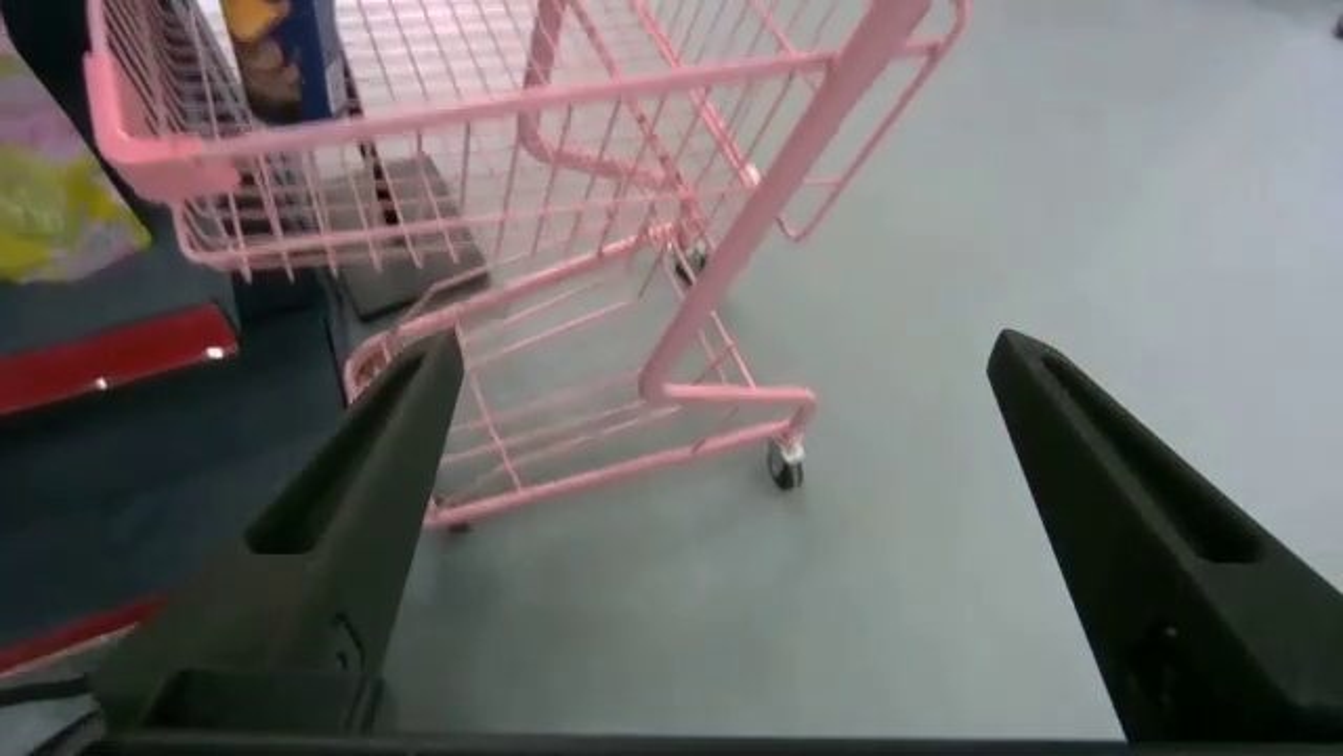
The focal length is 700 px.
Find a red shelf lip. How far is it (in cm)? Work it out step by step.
Pixel: (137, 349)
Edges: (105, 330), (119, 382)
Apparent span = √((119 - 105)² + (382 - 330)²) = 54 px
Actual span ≈ 4.3 cm
Distance = focal length × actual span / apparent span = 700 × 4.3 / 54 = 55.7 cm
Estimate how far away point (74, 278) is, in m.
0.530
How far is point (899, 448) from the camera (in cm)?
112.2
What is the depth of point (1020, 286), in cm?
131.5
